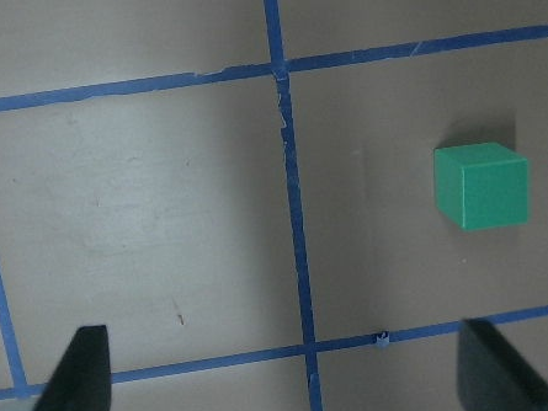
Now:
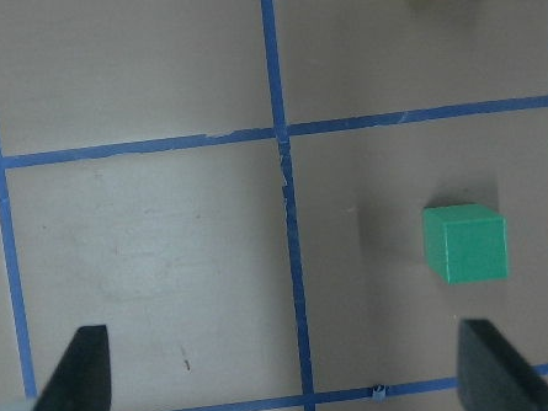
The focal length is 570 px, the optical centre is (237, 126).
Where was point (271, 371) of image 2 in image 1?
[270, 322]
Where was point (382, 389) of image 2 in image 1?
[386, 335]
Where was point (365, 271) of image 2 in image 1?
[370, 217]
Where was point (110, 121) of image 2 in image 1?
[82, 59]
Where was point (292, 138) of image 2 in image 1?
[291, 74]
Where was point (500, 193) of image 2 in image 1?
[518, 130]
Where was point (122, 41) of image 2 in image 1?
out of view
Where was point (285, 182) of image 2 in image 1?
[284, 124]
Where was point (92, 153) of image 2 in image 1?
[65, 96]
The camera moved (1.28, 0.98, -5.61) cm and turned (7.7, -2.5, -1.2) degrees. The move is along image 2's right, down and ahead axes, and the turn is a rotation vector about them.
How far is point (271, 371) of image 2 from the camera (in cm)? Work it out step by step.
Same point in image 1: (270, 322)
Lens distortion: small
Corrected for the turn = (270, 322) rotated by (-7.7, 2.5, 1.2) degrees = (293, 414)
Disparity in y = 414 - 371 = 43 px
Pixels from centre = 414 - 126 = 288 px
Depth = (focal length × move down - pixels from centre × move ahead) / disparity = (570 × 0.98 - 288 × (-5.61)) / 43 = (558.6 - (-1615.68)) / 43 = 2174.28 / 43 = 50.6 cm
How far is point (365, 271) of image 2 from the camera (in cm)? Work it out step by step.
Same point in image 1: (370, 217)
Lens distortion: small
Corrected for the turn = (370, 217) rotated by (-7.7, 2.5, 1.2) degrees = (398, 303)
Disparity in x = 398 - 365 = 33 px
Pixels from centre = 398 - 237 = 161 px
Depth = (focal length × move right - pixels from centre × move ahead) / disparity = (570 × 1.28 - 161 × (-5.61)) / 33 = (729.6 - (-903.21)) / 33 = 1632.81 / 33 = 49.5 cm
